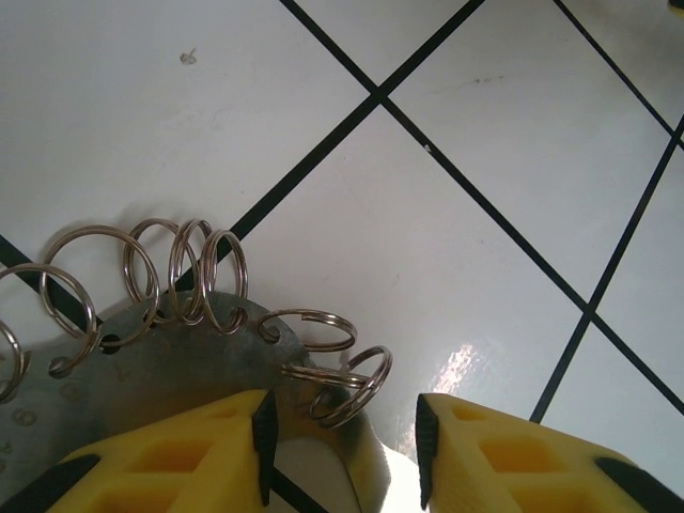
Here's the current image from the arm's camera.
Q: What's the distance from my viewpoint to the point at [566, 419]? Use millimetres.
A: Approximately 129 millimetres.
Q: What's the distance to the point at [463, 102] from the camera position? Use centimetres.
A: Looks like 14.1 centimetres.
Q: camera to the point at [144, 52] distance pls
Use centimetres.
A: 10.7 centimetres.
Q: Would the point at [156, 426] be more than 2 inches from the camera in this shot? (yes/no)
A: Yes.
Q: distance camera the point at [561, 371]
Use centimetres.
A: The depth is 13.2 centimetres.
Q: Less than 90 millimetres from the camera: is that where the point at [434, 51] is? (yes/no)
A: No.
